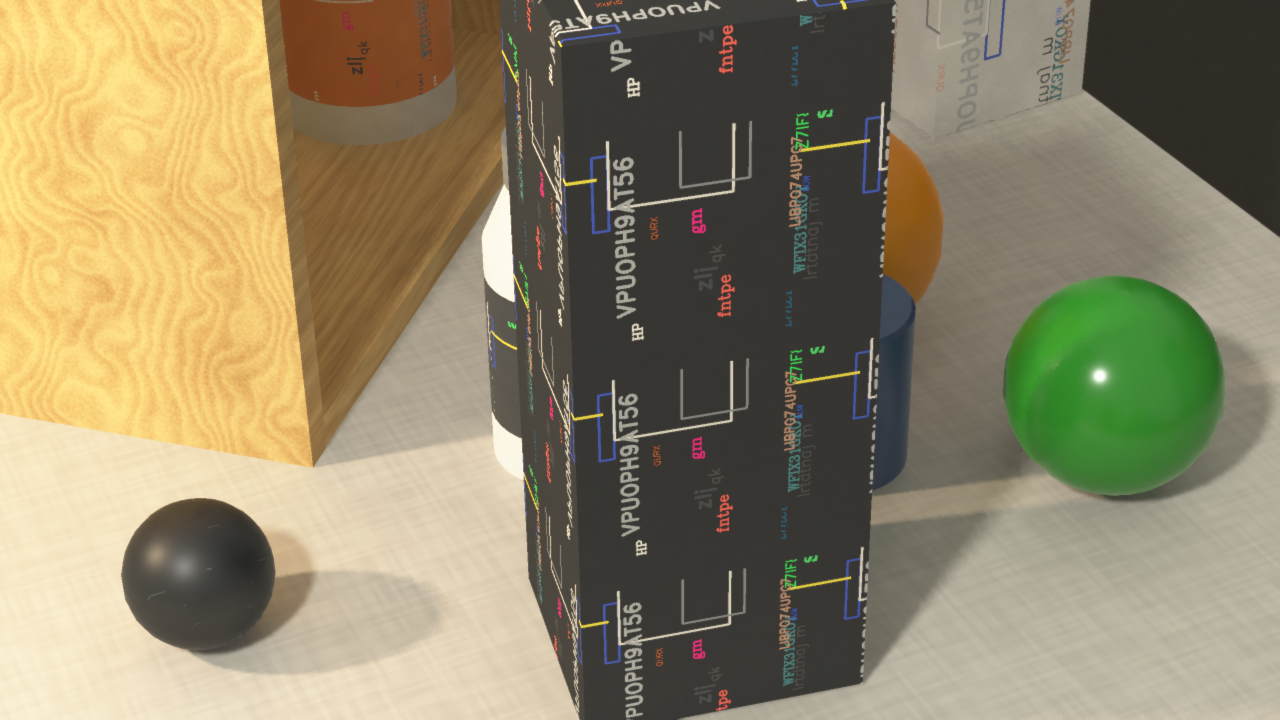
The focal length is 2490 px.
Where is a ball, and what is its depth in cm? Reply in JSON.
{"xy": [1114, 385], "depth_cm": 66.9}
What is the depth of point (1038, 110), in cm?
89.6
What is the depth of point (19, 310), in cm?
72.4
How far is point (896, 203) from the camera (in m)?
0.74
